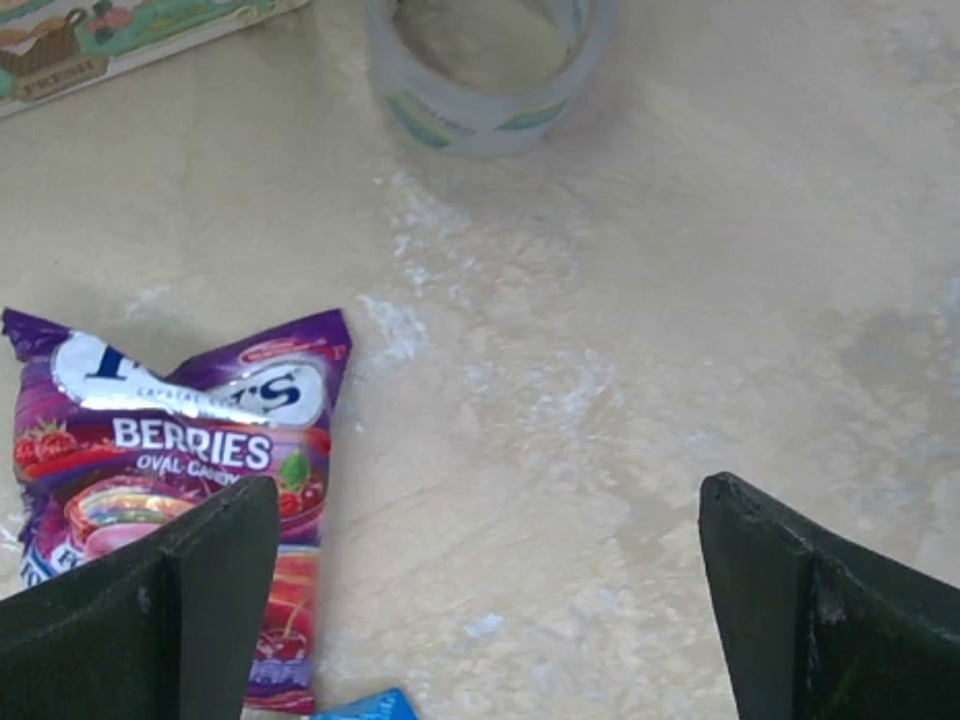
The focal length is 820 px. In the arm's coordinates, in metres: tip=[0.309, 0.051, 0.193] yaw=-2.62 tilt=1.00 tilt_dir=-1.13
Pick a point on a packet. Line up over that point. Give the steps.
Packet: pixel (123, 445)
Going straight down, the gripper lands at: (442, 488)
Gap right in the image ≈ -0.109 m
Gap up in the image ≈ 0.015 m
Image right, in the arm's axes = (cos(yaw), sin(yaw)) = (cos(-2.62), sin(-2.62)) = (-0.867, -0.498)
Image up, in the arm's axes = (-sin(yaw), cos(yaw)) = (0.498, -0.867)
Move = gap right × image right + gap up × image up = -0.109 × (-0.867, -0.498) + 0.015 × (0.498, -0.867) = (0.102, 0.041) m
New position = tip + move = (0.309, 0.051) + (0.102, 0.041) = (0.411, 0.092) m
Length of the move = √(0.102² + 0.041²) = 0.110 m
Lined up before moving (within 0.02 m)? 0.110 ≥ 0.02, so no
